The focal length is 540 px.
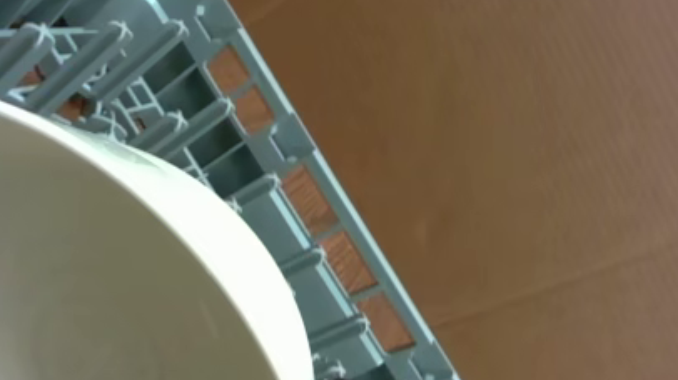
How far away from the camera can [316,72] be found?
0.505 meters

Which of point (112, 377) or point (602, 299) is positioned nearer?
point (112, 377)

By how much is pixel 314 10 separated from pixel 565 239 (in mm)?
301

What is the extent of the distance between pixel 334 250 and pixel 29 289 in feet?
0.897

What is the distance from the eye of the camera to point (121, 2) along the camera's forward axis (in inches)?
13.03

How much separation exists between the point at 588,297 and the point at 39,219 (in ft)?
1.606

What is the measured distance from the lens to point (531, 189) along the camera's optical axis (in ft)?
1.580

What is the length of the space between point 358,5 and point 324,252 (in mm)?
229

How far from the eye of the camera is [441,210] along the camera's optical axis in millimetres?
513

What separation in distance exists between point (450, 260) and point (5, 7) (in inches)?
16.20

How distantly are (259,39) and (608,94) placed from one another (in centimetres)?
30.2

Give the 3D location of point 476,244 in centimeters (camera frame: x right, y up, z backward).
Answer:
(12.9, -5.1, -51.4)

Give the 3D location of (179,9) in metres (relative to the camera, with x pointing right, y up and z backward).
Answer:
(-0.103, 0.116, -0.346)

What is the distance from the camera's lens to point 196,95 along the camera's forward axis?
35.6 centimetres

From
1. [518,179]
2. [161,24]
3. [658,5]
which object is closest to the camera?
[161,24]

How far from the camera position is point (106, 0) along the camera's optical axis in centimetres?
32.5

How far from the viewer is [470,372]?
56.1cm

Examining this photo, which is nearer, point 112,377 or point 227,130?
point 112,377

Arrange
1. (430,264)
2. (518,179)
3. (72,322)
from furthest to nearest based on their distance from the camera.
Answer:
(430,264)
(518,179)
(72,322)

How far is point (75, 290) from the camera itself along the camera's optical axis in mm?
126

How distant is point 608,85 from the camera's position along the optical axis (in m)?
0.434

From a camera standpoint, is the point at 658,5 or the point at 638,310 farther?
the point at 638,310

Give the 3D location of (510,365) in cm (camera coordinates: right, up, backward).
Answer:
(17.1, -17.7, -54.4)
